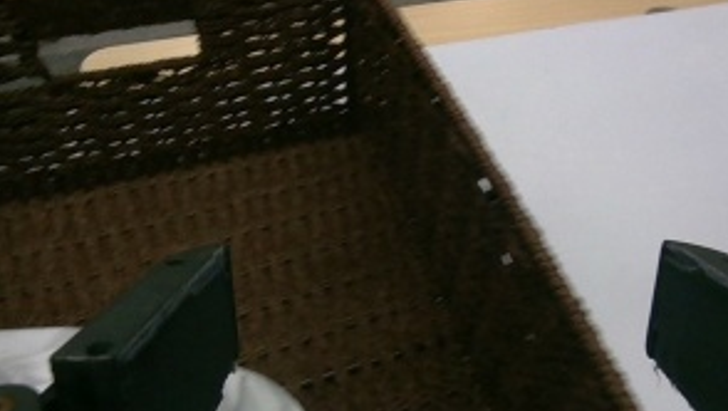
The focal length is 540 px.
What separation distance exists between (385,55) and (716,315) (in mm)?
230

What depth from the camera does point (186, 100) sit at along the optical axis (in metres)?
0.335

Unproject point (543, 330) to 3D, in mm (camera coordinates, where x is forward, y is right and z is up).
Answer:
(181, 62, -43)

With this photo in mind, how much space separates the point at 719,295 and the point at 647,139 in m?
0.351

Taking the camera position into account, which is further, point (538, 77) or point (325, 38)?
point (538, 77)

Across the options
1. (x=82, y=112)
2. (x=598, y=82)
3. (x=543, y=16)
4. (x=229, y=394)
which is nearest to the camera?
(x=229, y=394)

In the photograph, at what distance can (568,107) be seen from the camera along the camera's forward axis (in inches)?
16.14

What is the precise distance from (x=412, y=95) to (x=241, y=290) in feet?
0.454

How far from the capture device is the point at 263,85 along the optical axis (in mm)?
344

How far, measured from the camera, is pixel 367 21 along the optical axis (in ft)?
0.973

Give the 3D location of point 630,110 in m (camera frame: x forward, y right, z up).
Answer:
(0.409, 0.208, 0.075)

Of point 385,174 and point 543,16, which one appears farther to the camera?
point 543,16

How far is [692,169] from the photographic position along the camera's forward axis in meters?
0.367

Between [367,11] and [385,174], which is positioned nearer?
[367,11]

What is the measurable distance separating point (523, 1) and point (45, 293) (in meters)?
0.499

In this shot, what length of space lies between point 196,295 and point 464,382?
0.208 m

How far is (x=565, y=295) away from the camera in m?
0.165

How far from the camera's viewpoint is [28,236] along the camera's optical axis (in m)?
0.319

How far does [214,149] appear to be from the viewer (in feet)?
1.173

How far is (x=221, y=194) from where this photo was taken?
1.112ft

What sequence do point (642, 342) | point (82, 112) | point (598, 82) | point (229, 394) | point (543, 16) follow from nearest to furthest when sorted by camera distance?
point (229, 394) → point (642, 342) → point (82, 112) → point (598, 82) → point (543, 16)

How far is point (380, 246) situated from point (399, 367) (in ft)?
0.247

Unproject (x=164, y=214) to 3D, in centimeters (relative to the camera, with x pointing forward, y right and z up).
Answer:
(32.9, -11.8, -0.6)
